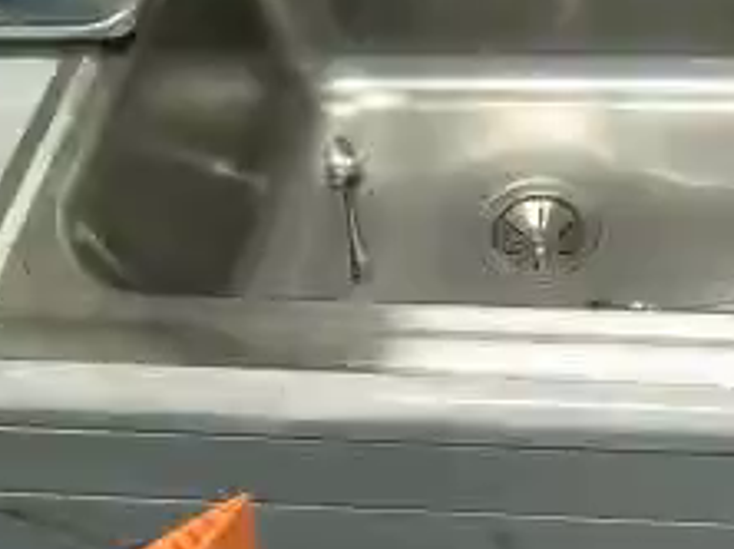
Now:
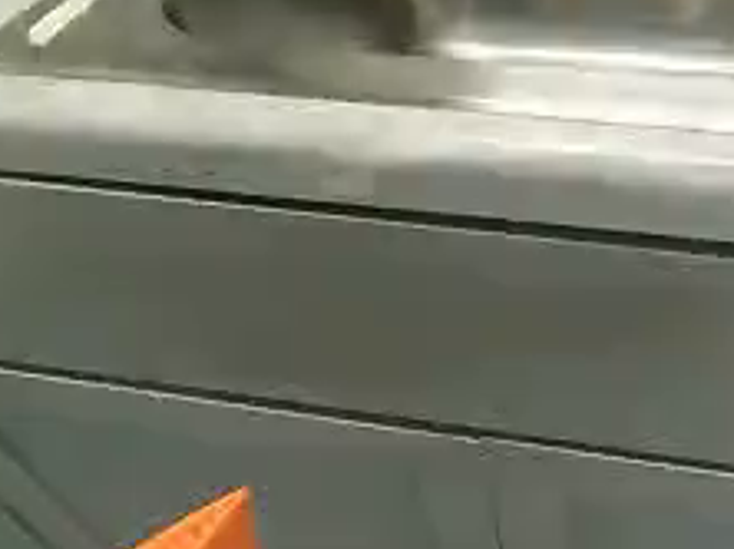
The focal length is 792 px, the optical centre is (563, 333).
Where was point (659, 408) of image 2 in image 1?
[537, 499]
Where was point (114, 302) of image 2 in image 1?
[97, 471]
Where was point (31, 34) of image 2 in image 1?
out of view
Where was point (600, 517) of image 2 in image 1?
[514, 533]
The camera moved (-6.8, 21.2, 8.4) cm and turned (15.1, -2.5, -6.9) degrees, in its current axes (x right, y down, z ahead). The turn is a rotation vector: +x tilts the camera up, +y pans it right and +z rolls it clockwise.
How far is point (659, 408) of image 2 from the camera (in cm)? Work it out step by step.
In image 1: (537, 499)
Lens distortion: small
With the camera's turn undone = (537, 499) rotated by (-15.1, 2.5, 6.9) degrees = (536, 732)
Parallax in y = 732 - 408 = 324 px
Pixels from centre = 732 - 333 = 399 px
Depth = (focal length · move down - pixels from centre · move ahead) / parallax = (792 · 21.2 - 399 · 8.4) / 324 = (16790.4 - 3351.6) / 324 = 13438.8 / 324 = 41.5 cm
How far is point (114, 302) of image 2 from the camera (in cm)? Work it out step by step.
In image 1: (97, 471)
Lens distortion: small
With the camera's turn undone = (97, 471) rotated by (-15.1, 2.5, 6.9) degrees = (83, 634)
Parallax in y = 634 - 302 = 332 px
Pixels from centre = 634 - 333 = 301 px
Depth = (focal length · move down - pixels from centre · move ahead) / parallax = (792 · 21.2 - 301 · 8.4) / 332 = (16790.4 - 2528.4) / 332 = 14262 / 332 = 43.0 cm
